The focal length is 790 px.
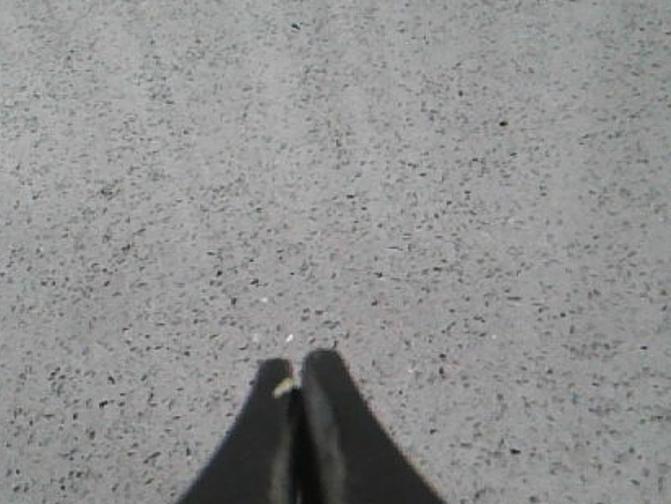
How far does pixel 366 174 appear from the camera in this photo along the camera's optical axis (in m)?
0.304

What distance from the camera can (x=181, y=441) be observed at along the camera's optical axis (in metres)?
0.240

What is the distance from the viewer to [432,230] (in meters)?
0.280

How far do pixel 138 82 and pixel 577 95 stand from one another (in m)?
0.198

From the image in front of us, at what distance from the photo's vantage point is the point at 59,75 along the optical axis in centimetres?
38.7

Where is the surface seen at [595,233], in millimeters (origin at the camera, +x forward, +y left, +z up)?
(268, -86, 6)

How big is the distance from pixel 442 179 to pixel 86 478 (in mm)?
158

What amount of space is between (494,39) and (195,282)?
6.76 inches

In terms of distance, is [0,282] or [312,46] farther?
[312,46]

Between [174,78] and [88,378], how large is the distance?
0.534 ft

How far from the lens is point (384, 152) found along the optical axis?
31.1 centimetres

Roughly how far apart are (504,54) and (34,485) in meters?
0.244

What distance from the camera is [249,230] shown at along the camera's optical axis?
294mm

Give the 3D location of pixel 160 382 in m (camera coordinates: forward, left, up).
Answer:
(0.255, 0.056, -0.041)

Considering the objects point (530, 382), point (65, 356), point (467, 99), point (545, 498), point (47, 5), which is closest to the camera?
point (545, 498)

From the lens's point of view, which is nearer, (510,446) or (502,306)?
(510,446)

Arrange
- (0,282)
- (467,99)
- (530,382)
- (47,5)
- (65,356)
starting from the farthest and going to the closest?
(47,5), (467,99), (0,282), (65,356), (530,382)

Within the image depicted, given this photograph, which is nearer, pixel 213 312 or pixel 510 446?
pixel 510 446

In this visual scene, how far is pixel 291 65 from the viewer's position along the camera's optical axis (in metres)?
0.360

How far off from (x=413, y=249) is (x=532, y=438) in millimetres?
77

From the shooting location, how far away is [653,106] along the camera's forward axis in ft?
0.996

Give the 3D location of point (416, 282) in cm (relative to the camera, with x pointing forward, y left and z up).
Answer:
(26.6, -2.7, -1.0)

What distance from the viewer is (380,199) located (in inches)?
11.60
